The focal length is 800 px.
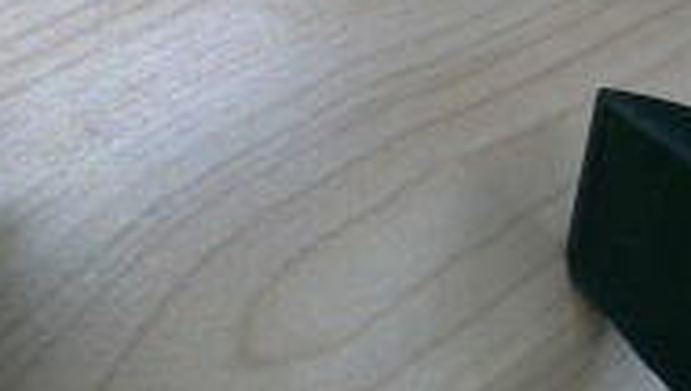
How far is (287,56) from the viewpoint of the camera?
0.112 meters

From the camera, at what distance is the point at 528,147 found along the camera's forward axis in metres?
0.112

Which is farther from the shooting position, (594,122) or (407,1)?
(407,1)

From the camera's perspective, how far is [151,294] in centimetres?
9.7

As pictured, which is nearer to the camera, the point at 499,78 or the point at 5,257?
the point at 5,257

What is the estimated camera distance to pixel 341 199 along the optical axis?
0.105 meters

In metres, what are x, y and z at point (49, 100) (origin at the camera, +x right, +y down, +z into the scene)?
(-0.041, -0.013, 0.104)

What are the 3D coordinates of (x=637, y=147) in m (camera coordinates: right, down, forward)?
(0.028, -0.005, 0.084)

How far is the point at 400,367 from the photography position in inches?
3.86

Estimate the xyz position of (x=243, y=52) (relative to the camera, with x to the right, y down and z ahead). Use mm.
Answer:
(-15, -20, 111)

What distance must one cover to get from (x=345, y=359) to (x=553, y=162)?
0.040 meters

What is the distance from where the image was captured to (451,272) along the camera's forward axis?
104 millimetres

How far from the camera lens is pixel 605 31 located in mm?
122

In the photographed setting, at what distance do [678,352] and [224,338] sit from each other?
4.8cm

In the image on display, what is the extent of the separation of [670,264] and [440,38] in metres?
0.050

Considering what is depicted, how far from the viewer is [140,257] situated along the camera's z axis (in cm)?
9.8

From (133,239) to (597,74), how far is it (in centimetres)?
6.9

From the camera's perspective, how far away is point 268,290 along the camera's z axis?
9.9 centimetres

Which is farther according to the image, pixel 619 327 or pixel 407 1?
pixel 407 1

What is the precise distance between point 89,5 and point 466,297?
2.60 inches

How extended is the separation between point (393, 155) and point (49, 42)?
5.1 cm
